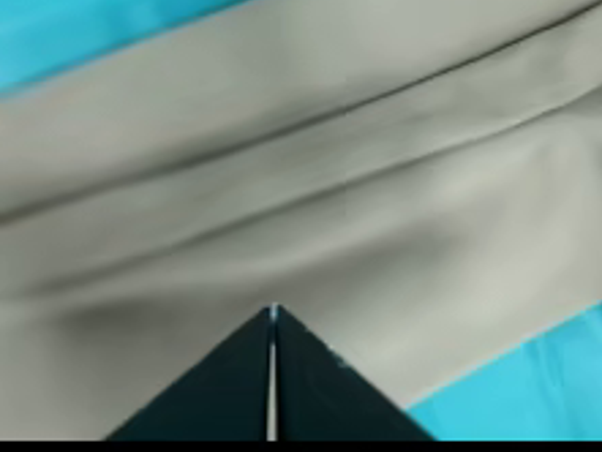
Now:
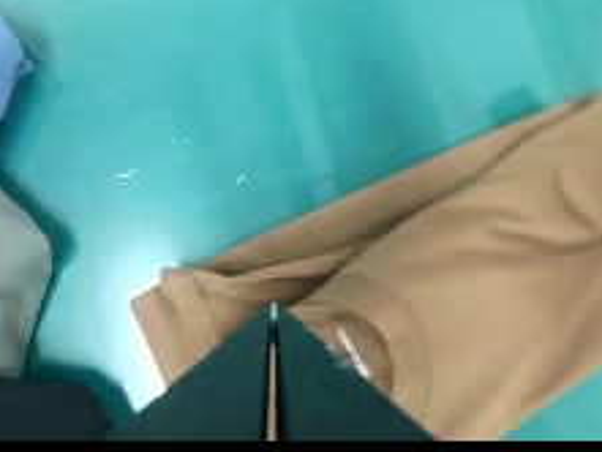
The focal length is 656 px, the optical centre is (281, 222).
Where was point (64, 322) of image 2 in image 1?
out of view
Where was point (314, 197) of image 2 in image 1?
out of view
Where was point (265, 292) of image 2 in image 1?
out of view
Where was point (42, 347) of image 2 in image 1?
out of view
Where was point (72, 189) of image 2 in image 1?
out of view
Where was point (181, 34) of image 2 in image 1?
out of view
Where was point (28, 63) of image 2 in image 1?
out of view
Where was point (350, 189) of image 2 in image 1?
out of view
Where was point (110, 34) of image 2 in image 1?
out of view
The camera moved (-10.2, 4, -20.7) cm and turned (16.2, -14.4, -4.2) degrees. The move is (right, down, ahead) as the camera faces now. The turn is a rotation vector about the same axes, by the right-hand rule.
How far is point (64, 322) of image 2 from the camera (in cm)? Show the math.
In image 1: out of view, so can't triangulate
Depth: about 40.8 cm
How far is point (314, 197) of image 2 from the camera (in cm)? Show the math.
In image 1: out of view, so can't triangulate
Depth: about 42.0 cm
